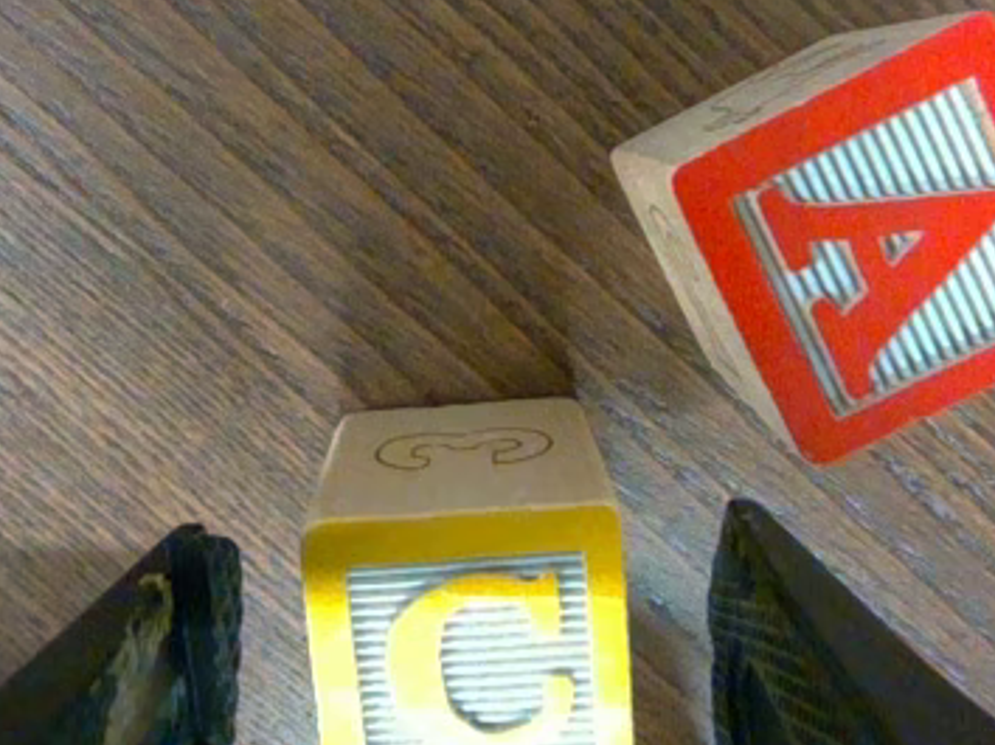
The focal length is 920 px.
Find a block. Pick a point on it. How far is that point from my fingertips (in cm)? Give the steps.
Where the fingertips would meet: at (434, 572), depth ≈ 9.5 cm
Block: at (462, 532), depth ≈ 8.2 cm
Forward = object depth - fingertip depth = 8.2 - 9.5 = -1.3 cm
Right of the fingertips ≈ 0.3 cm
Down from the fingertips ≈ -0.8 cm
Straight-line distance = sqrt(forward^2 + right^2 + down^2) = sqrt((-1.3)^2 + 0.3^2 + (-0.8)^2) = 1.6 cm
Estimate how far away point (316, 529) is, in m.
0.083
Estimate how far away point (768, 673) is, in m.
0.084
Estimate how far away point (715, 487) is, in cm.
11.4
